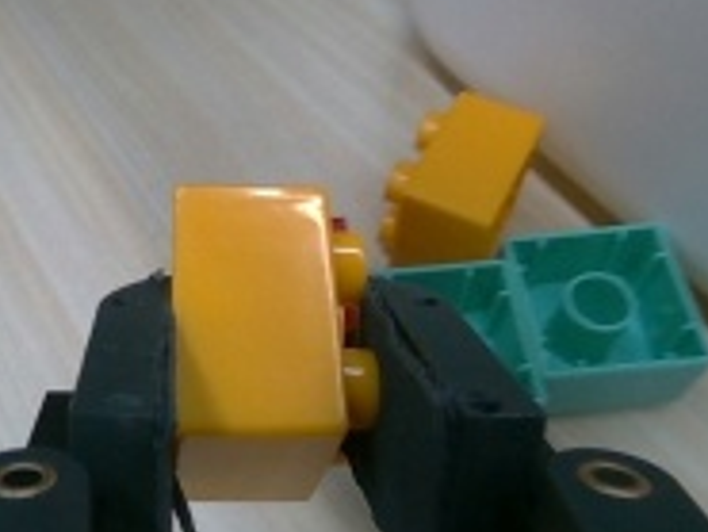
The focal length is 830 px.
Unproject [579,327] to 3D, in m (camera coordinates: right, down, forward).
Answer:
(0.042, 0.012, 0.170)

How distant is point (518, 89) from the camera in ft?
0.655

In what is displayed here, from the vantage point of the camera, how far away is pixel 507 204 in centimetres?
17.8

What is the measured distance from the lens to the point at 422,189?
0.565ft

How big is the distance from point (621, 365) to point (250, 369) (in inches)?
3.68

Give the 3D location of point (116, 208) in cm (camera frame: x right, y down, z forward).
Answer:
(-6.0, -1.5, 20.4)

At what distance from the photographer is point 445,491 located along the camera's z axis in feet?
0.253

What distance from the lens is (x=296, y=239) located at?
0.099 meters

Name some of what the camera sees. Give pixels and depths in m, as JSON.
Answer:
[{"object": "teal brick", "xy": [568, 311], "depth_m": 0.171}, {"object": "orange brick", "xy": [258, 334], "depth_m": 0.093}]

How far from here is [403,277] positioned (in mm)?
173

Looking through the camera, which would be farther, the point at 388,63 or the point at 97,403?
the point at 388,63

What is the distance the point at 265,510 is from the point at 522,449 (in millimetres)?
99

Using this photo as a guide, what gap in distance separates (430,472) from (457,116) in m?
0.116

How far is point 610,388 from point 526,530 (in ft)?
0.320

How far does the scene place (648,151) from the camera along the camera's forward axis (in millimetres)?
178

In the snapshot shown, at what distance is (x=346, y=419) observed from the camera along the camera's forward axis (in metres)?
0.091

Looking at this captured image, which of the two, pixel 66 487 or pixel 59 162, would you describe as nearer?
pixel 66 487
